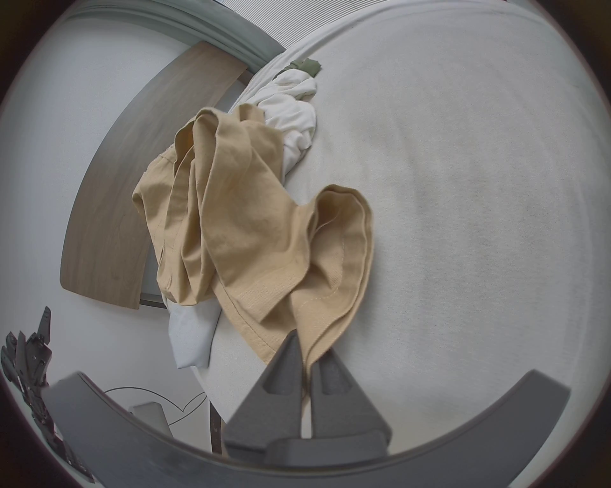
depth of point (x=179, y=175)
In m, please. 0.13
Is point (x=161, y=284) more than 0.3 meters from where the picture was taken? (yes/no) no
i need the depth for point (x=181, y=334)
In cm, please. 20
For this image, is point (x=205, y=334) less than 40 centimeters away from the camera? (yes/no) yes
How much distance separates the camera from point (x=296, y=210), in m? 0.11
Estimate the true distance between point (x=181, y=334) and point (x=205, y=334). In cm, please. 7
